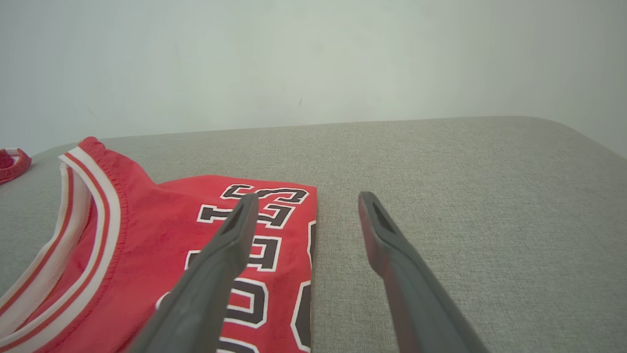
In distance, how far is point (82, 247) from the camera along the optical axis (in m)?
0.192

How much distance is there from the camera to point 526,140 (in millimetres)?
333

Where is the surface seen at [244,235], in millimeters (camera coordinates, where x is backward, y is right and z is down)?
(-89, -25, 21)

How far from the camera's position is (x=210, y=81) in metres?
0.612

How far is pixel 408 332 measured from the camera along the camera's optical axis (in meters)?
0.059

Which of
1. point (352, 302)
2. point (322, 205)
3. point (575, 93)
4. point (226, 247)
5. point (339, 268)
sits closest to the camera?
point (226, 247)

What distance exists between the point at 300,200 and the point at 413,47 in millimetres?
477

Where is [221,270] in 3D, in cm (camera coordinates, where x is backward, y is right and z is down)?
(-7.3, -2.7, 2.8)

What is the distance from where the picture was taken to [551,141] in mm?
327

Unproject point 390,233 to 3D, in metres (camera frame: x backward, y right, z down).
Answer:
(-0.085, 0.027, 0.020)

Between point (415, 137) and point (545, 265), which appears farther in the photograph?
point (415, 137)

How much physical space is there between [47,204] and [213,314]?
381 millimetres

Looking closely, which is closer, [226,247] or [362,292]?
[226,247]

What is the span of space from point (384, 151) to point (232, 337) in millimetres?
267

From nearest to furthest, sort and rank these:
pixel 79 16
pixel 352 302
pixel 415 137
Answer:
pixel 352 302 → pixel 415 137 → pixel 79 16

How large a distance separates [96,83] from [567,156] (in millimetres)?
964

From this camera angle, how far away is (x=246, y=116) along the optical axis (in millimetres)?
643

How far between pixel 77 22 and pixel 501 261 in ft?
2.969

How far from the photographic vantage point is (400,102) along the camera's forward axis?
58.1 centimetres

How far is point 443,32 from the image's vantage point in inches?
19.95

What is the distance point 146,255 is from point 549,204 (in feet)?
1.122

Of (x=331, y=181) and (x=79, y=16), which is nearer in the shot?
(x=331, y=181)

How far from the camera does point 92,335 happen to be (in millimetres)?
140
